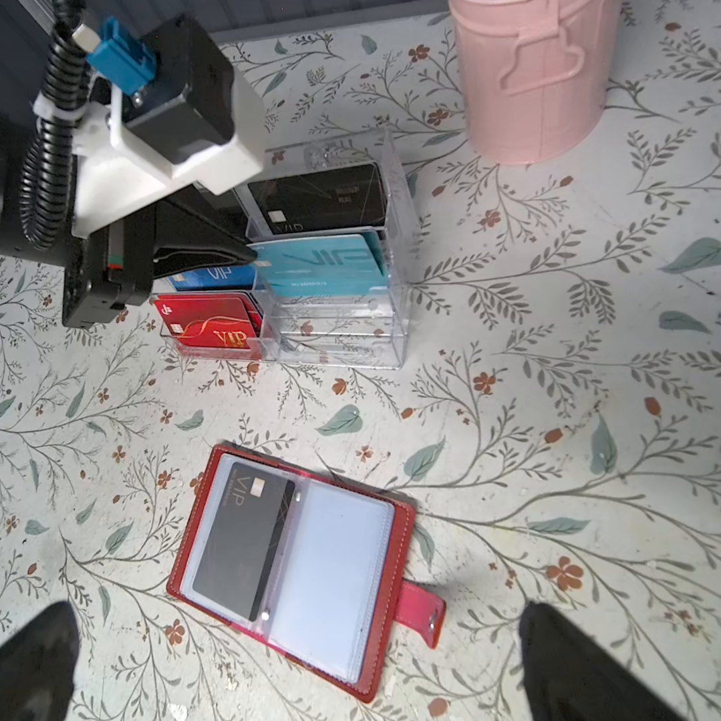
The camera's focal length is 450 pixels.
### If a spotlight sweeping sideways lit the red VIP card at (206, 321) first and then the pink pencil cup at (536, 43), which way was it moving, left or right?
Right

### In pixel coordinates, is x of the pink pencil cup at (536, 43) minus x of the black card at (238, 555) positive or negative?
Positive

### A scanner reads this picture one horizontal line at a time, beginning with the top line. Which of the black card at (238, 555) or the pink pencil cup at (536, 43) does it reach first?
The pink pencil cup

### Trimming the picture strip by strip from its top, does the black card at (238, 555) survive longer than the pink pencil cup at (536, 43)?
Yes

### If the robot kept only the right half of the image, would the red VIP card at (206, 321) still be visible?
No

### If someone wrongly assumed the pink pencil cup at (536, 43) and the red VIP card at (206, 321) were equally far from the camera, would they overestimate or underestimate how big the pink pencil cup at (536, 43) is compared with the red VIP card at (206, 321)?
Overestimate

